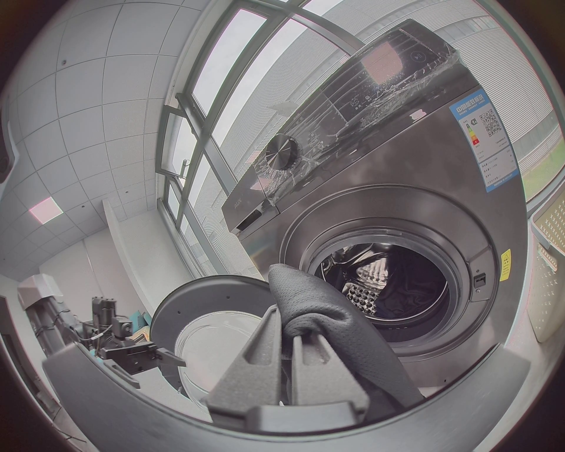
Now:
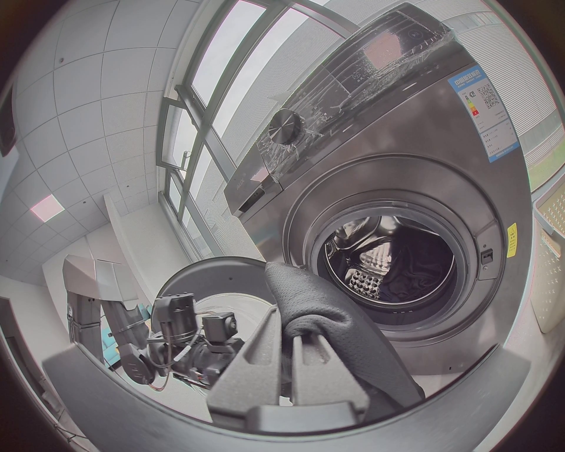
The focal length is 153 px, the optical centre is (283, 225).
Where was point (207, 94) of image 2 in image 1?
[207, 103]
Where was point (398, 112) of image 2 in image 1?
[396, 142]
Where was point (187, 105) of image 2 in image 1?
[187, 113]
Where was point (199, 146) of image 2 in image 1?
[199, 155]
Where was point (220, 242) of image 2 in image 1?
[218, 249]
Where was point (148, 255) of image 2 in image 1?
[145, 261]
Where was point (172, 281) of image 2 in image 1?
[173, 296]
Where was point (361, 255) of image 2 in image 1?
[358, 269]
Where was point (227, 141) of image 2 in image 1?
[226, 151]
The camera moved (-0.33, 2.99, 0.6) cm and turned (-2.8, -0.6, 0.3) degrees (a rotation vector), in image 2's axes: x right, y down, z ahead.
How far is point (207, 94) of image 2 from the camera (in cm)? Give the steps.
Match in image 1: (207, 103)
Lens distortion: too large to triangulate
Estimated depth ≈ 129.1 cm
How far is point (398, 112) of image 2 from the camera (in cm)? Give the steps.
Match in image 1: (396, 142)
Lens distortion: too large to triangulate
Estimated depth ≈ 12.9 cm
